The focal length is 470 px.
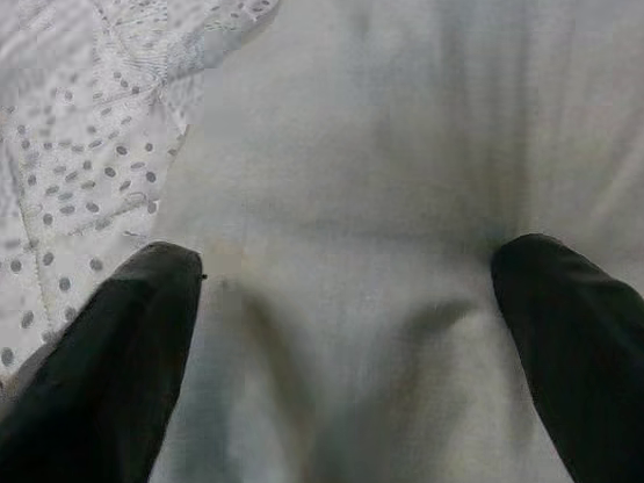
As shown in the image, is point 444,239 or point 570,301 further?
point 444,239

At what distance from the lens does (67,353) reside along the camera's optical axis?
0.061 m

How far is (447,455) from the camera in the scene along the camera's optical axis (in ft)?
0.306

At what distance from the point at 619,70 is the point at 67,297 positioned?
21.3cm

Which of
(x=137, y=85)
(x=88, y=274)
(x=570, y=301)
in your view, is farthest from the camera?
(x=137, y=85)

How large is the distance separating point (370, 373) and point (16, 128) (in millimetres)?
288

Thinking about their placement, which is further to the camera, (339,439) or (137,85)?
(137,85)

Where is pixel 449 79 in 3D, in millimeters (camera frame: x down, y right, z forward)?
(-36, 28, 104)

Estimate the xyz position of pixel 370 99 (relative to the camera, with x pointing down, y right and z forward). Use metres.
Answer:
(-0.032, 0.011, 0.104)

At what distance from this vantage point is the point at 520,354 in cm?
8.4

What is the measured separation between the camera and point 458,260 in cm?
10.0

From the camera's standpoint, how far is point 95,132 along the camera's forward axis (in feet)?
0.890

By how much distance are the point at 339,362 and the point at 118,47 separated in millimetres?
317

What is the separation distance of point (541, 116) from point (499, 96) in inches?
0.40

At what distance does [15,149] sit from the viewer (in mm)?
271

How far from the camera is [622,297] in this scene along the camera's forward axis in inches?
2.76

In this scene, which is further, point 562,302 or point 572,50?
point 572,50

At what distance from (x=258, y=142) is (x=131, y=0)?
1.091 ft

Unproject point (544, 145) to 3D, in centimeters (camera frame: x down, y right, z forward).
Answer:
(-2.1, 4.9, 10.5)

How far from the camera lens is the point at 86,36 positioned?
1.114ft

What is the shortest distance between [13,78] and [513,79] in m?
0.339

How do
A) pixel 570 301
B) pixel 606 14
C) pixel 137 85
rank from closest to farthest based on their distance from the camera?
pixel 570 301
pixel 606 14
pixel 137 85

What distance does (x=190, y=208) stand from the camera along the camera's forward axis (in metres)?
0.113
